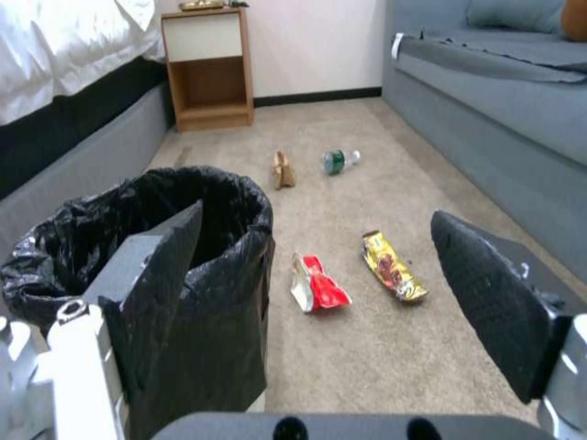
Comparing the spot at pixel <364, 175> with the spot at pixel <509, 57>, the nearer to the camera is the spot at pixel <509, 57>.
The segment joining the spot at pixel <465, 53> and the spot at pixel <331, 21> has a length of 96.6 centimetres.
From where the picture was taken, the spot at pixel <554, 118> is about 65.7 centimetres away.
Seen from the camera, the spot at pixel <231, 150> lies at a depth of 137.5 centimetres.
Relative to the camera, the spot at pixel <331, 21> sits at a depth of 176.3 centimetres.
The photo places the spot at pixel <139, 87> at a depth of 137.2 centimetres.
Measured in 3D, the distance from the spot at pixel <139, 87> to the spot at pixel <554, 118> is 150.2 centimetres.
